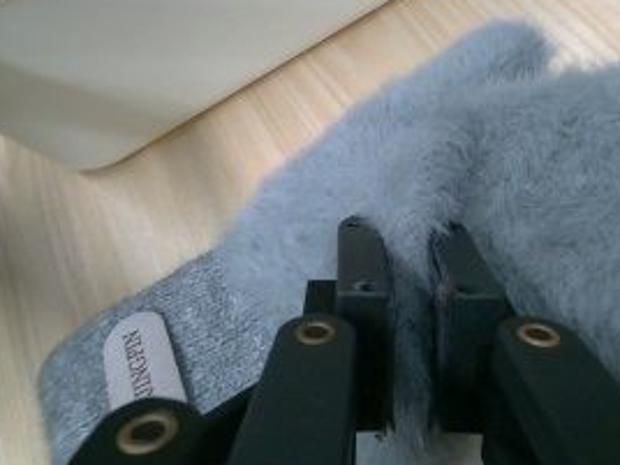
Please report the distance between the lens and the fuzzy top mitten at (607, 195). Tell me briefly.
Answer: 91mm.
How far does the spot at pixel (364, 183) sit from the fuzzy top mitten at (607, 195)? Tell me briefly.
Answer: Around 47mm, point to point.
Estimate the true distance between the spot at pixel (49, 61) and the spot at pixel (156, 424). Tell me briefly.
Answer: Just about 150mm.
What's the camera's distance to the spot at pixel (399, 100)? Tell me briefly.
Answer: Somewhere near 127mm.
